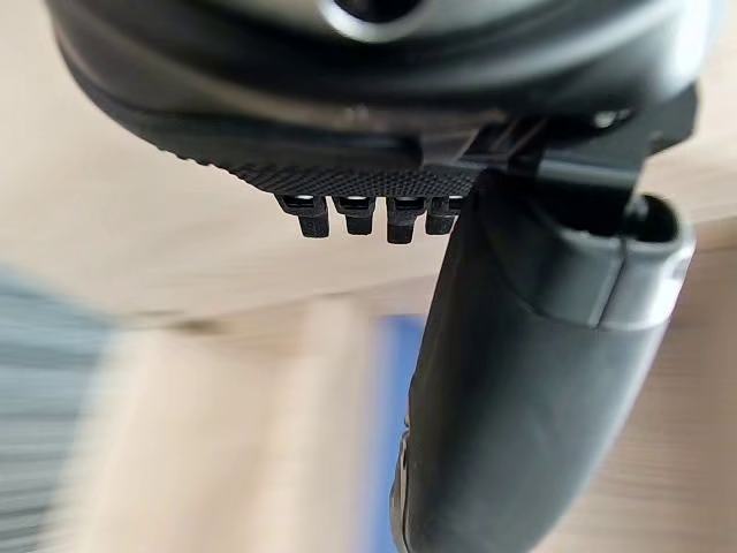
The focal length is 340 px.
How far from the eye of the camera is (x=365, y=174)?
6.9 centimetres

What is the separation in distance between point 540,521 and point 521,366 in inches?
1.34

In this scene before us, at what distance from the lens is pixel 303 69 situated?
0.041 meters

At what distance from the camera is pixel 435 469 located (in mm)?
63

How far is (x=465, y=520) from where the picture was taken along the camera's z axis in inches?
2.50

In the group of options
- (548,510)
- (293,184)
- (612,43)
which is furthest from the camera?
(293,184)

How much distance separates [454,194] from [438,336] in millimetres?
38

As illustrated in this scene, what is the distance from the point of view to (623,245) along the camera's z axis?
4.1cm

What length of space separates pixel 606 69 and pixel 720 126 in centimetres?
21.3

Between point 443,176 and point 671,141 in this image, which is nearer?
point 671,141

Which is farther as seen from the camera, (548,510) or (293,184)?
(293,184)

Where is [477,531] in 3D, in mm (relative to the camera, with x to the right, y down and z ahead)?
(17, 44, 64)

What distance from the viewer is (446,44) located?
3.8 centimetres

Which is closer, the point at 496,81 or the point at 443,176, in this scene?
the point at 496,81

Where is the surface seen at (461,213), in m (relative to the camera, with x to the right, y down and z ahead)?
(0.014, -0.014, 0.061)

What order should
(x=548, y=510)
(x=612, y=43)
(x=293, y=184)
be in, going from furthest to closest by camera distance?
1. (x=293, y=184)
2. (x=548, y=510)
3. (x=612, y=43)

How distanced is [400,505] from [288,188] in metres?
0.079

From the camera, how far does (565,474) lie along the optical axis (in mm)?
55

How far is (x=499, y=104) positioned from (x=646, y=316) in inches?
1.28

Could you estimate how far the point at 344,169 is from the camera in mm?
62

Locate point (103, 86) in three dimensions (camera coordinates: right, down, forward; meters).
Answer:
(-0.039, -0.028, 0.047)

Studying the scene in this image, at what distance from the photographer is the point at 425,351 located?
0.072 m

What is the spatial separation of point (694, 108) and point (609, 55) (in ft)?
0.063
